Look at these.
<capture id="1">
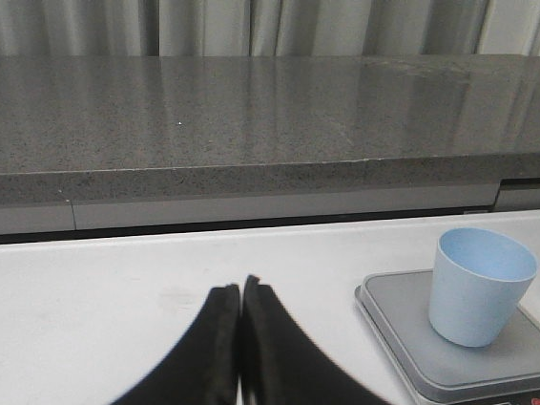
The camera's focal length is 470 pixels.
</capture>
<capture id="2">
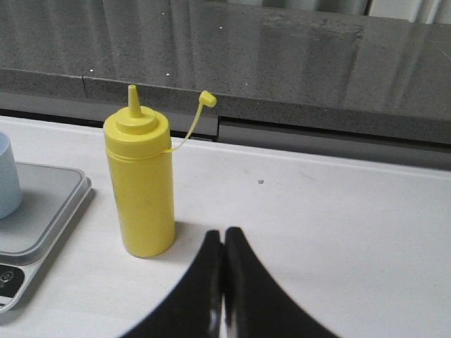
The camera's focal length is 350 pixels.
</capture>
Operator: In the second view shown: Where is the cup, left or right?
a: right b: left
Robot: b
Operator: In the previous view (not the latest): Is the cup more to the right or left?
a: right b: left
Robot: a
